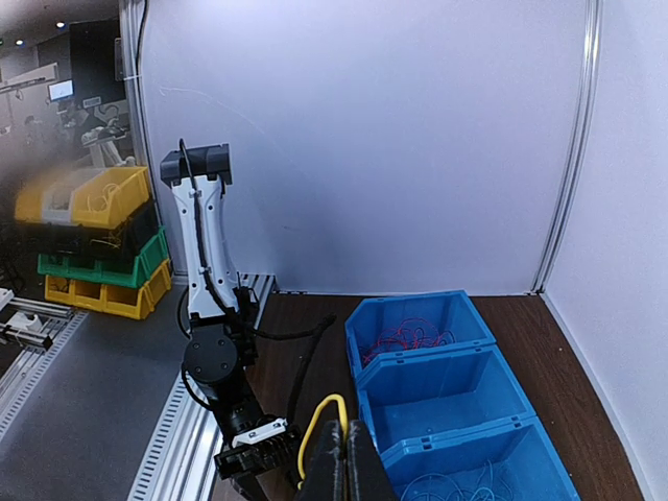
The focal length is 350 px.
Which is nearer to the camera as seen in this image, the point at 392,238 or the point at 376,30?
the point at 376,30

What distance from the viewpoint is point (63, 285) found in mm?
745

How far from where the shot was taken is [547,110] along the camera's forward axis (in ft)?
2.160

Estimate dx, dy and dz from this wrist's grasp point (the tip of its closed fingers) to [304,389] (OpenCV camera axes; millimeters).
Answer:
(-64, 200, 508)

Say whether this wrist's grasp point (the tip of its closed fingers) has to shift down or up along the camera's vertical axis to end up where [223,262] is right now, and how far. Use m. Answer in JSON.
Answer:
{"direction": "up", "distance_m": 0.037}

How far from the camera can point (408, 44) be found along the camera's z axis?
2.018 ft

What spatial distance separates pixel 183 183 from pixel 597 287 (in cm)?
80.7

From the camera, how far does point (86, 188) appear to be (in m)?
0.640

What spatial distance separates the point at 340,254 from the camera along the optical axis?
0.863 metres

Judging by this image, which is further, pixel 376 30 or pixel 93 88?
pixel 93 88

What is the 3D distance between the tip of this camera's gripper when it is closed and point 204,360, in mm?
274

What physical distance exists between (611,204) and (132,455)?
3.333 ft

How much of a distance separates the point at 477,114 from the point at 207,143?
593mm

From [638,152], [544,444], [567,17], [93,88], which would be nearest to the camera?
[544,444]

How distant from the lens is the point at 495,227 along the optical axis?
811 millimetres

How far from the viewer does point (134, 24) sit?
57.7 centimetres

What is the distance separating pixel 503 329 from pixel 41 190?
1140mm

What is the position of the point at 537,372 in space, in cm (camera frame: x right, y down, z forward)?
(40.1, 25.1, 61.2)

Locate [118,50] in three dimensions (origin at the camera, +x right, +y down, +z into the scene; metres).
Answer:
(-0.559, -0.500, 0.680)

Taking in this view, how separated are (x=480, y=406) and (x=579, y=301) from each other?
0.377 meters

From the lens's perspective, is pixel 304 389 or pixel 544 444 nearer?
pixel 544 444

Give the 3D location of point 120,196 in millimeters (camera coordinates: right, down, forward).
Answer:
(-454, -107, 635)

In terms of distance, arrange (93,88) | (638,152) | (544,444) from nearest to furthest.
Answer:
(544,444), (638,152), (93,88)

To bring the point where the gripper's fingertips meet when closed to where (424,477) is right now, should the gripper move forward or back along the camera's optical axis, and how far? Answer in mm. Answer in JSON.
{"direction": "forward", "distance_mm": 341}

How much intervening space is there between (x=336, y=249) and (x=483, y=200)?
0.372 metres

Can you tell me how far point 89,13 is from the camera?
53.6 cm

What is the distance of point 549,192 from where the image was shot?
2.486 ft
